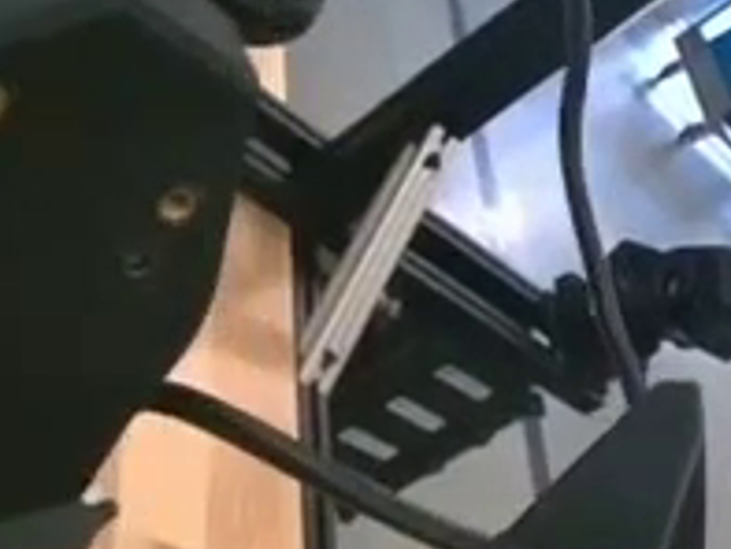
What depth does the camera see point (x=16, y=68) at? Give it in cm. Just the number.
13.2

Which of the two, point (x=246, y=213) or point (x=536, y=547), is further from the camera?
point (x=246, y=213)

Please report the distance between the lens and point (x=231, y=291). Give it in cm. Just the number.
64.2

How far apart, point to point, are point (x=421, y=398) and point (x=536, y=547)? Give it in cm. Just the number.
75.0

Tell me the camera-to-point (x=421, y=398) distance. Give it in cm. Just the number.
81.8

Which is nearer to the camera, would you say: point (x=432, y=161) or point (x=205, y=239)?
point (x=205, y=239)

